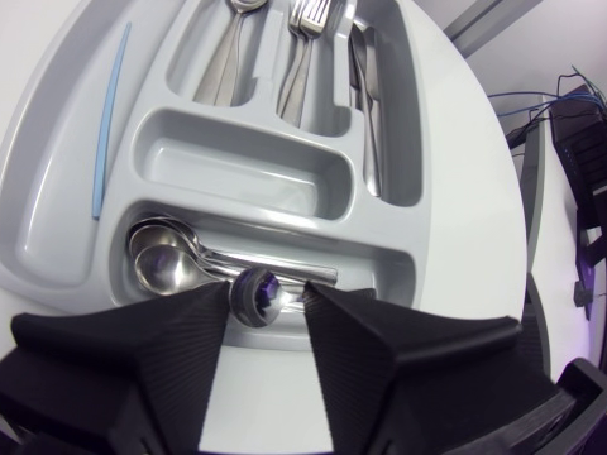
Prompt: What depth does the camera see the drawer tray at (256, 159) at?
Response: ~17.9cm.

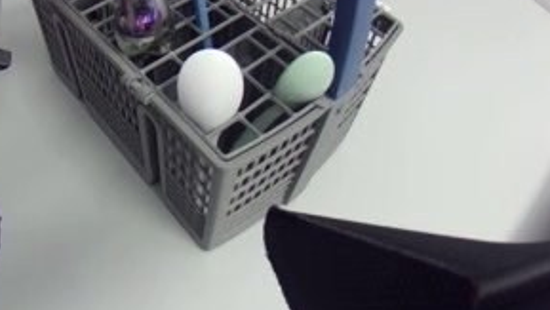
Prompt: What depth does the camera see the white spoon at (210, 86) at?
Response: ~16.8cm.

